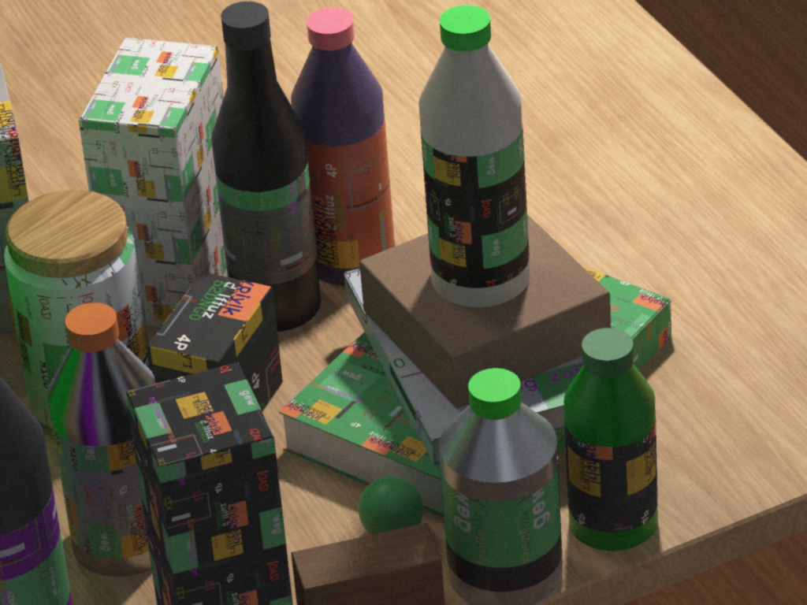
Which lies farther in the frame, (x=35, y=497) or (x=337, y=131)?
(x=337, y=131)

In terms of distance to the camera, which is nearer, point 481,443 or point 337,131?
point 481,443

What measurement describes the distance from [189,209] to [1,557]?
0.378m

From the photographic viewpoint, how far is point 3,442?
1.916 metres

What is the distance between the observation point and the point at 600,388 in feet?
6.743

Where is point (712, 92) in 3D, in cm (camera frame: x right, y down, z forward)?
(21.9, -14.9, 248.7)

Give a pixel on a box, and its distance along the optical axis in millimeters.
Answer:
(485, 332), 2142 millimeters

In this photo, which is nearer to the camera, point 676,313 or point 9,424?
point 9,424

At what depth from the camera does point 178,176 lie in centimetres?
223.1

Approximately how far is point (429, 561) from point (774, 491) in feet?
0.793

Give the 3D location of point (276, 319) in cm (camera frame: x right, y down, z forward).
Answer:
(-8.3, 1.1, 229.9)

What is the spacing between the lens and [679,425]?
220.6 cm

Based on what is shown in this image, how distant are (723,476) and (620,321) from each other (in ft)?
0.444

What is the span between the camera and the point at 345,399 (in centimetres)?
219.7

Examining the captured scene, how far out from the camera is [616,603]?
211.9 centimetres

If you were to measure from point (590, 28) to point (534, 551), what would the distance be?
0.609 metres

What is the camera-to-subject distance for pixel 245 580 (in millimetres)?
1975

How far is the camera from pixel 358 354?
2.232m
